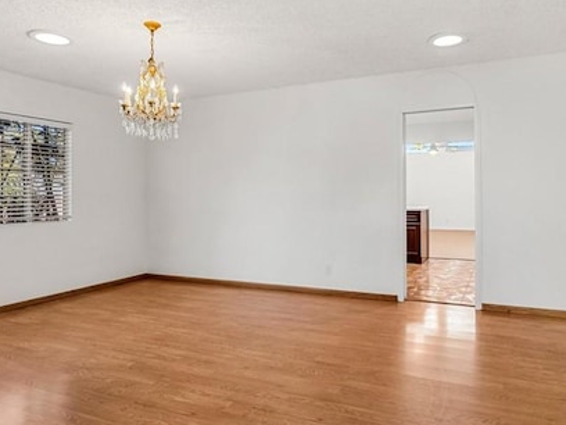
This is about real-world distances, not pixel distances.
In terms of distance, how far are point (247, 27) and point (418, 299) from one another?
3330 millimetres

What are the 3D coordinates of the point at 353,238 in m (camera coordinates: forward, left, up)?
(4.98, -0.84, -0.30)

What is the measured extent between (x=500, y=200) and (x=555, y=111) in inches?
38.9

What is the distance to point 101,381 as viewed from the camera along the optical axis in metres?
2.90

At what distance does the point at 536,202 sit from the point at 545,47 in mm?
1442

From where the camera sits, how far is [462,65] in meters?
4.26

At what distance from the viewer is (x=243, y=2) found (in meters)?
2.92

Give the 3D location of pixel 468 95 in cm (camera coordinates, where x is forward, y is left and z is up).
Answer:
(425, -194, 122)

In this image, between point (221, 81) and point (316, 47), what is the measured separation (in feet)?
5.28

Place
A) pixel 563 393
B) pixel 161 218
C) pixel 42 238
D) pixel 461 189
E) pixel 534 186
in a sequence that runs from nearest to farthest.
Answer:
pixel 563 393 < pixel 534 186 < pixel 42 238 < pixel 161 218 < pixel 461 189

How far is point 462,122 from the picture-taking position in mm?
8456

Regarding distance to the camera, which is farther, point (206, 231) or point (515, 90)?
point (206, 231)

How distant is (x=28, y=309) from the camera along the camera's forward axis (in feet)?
16.2

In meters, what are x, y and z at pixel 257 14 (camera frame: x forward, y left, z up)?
(3.12, 0.18, 1.45)

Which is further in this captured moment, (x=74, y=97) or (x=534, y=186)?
(x=74, y=97)

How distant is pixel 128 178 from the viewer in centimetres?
616

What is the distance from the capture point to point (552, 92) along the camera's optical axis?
12.6 ft

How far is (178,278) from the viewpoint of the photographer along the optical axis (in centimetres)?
625

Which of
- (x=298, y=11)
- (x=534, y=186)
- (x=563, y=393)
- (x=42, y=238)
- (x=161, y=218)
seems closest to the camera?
(x=563, y=393)

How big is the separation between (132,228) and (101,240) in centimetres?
51

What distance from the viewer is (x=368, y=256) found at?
193 inches

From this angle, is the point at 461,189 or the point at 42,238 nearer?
the point at 42,238

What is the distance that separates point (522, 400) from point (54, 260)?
5005 mm
